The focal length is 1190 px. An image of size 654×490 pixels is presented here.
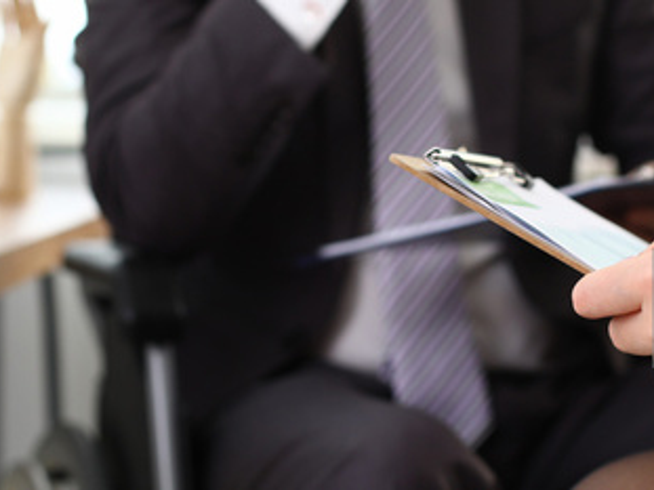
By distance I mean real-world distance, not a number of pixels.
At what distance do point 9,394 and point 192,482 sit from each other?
130cm

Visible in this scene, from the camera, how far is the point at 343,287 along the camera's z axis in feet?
3.51

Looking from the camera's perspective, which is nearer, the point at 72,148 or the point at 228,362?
the point at 228,362

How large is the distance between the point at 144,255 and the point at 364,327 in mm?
207

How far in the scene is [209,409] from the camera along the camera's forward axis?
1.09 meters

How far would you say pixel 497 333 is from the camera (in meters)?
1.11

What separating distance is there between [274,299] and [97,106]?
0.78 feet

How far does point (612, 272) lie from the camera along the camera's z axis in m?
0.59

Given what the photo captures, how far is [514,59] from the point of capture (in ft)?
3.76

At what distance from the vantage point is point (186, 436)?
103 centimetres

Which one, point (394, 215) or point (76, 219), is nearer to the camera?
point (394, 215)

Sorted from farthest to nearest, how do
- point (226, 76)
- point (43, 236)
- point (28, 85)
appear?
point (28, 85), point (43, 236), point (226, 76)

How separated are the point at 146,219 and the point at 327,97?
0.65 ft

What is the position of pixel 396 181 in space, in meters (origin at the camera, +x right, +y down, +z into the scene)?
(0.06, -0.06, 1.04)

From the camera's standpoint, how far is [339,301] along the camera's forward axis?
3.54ft

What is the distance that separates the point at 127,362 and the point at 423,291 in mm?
268

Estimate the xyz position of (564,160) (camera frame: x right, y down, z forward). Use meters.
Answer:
(0.24, -0.09, 1.23)

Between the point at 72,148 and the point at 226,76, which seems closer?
the point at 226,76

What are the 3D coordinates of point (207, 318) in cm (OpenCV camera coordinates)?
(-11, 7, 112)

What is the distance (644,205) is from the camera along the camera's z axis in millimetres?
1032

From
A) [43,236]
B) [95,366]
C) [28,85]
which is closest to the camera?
[43,236]

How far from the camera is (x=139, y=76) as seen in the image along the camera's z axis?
41.6 inches

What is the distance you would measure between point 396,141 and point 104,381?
36 cm
